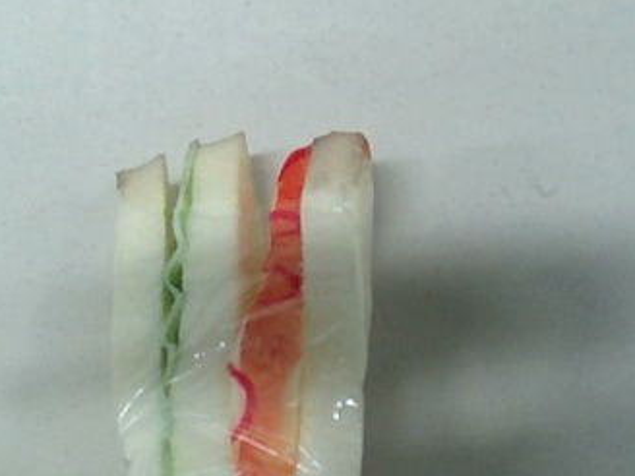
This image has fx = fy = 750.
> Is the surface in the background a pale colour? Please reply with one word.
Yes
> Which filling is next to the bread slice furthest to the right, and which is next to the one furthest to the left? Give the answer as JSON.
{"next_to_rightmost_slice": "red-orange filling", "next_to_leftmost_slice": "green layer"}
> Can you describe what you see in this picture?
A sandwich with slices of white bread stands out against a plain, pale grey surface. It has a thin green layer on one side and a red-orange filling on the other, and shiny clear wrap covers much of it. A soft shadow falls to its right.
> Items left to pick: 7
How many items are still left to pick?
There are 7 items left to pick.
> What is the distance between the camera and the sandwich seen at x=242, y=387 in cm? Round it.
13
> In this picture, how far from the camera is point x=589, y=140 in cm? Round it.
20
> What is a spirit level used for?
Checking whether a surface is level
